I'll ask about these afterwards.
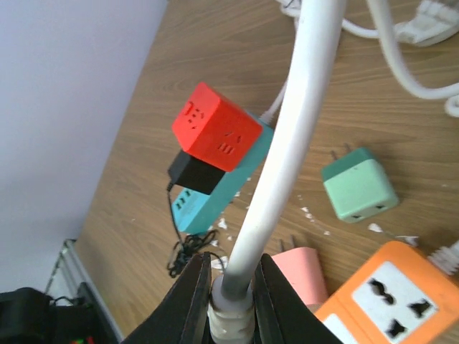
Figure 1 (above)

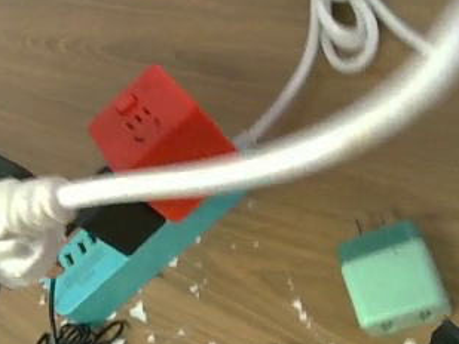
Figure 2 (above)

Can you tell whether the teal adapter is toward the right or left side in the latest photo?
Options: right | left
right
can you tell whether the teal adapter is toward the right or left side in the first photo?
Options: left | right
right
